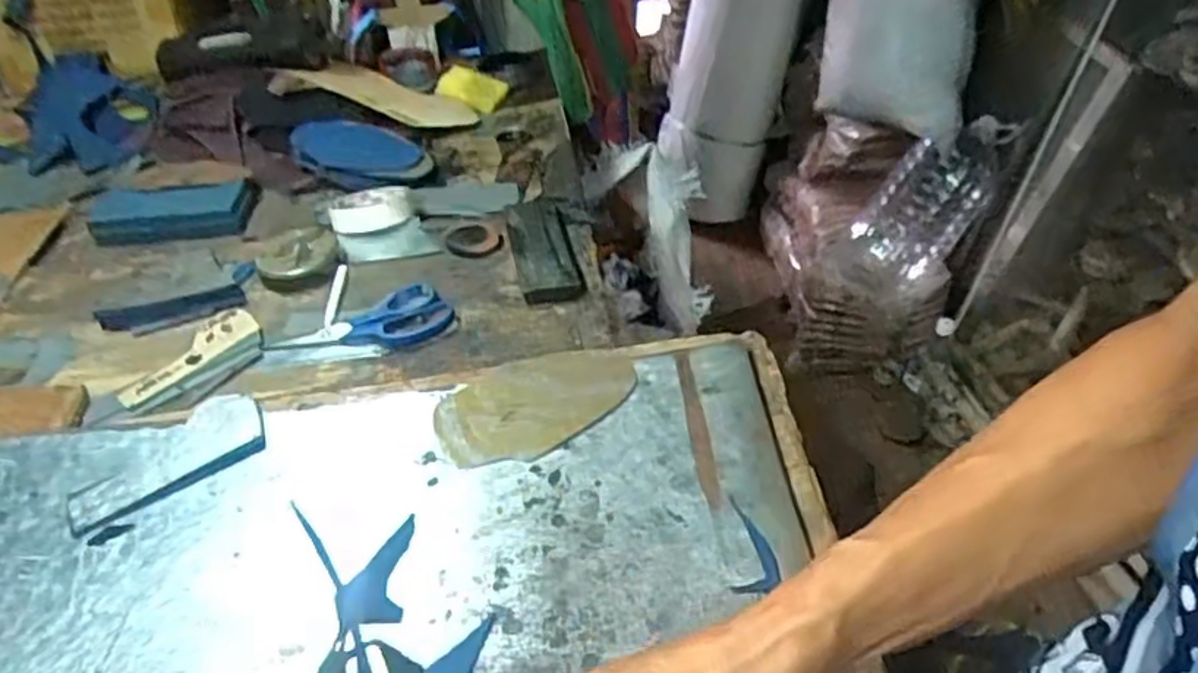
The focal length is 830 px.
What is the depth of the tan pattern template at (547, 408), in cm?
59.9
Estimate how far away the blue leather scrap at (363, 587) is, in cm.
52.2
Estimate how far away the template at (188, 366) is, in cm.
71.6
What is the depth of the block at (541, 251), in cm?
79.9
